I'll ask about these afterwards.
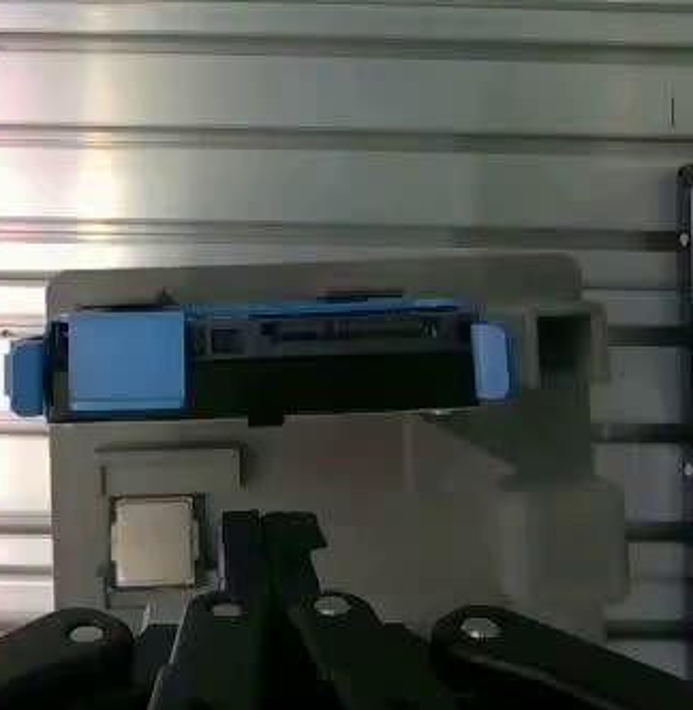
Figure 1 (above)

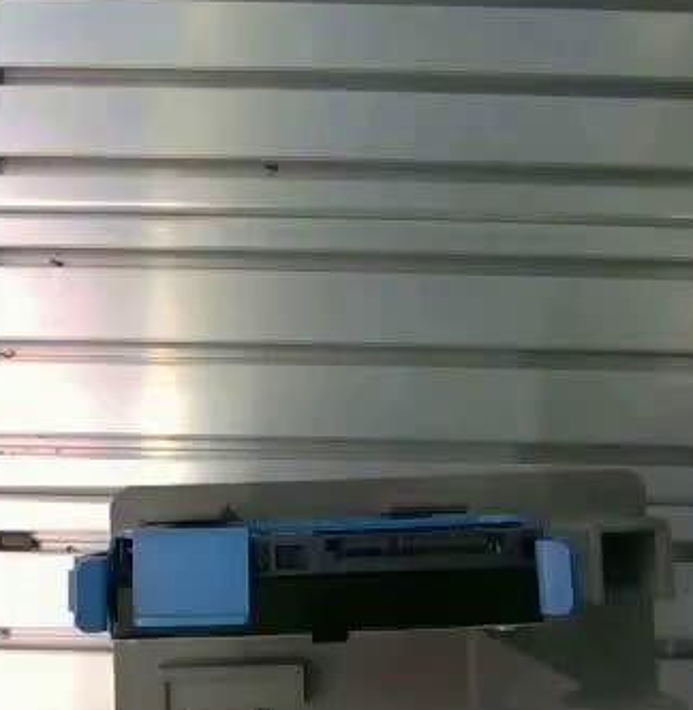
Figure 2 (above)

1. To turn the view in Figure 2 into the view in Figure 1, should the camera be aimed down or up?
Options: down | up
down
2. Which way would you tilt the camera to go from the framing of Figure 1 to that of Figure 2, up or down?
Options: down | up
up
